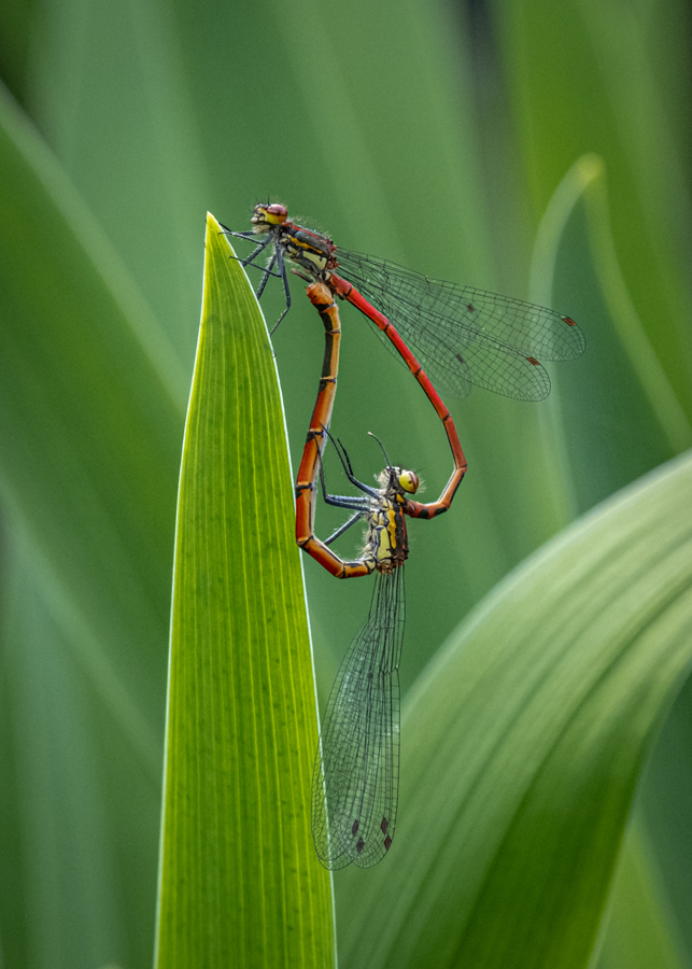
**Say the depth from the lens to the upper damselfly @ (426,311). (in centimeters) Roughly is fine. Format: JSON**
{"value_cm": 7}

